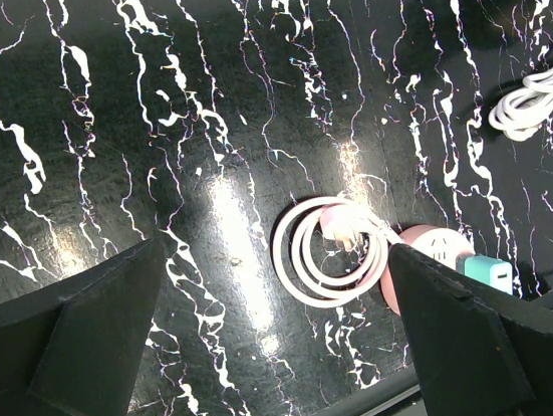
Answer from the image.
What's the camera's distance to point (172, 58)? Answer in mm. 318mm.
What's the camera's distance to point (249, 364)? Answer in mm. 358mm.
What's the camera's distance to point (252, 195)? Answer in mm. 348mm.
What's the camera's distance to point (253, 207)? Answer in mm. 349mm.
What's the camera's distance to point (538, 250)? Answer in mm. 466mm.
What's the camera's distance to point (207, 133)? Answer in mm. 332mm.
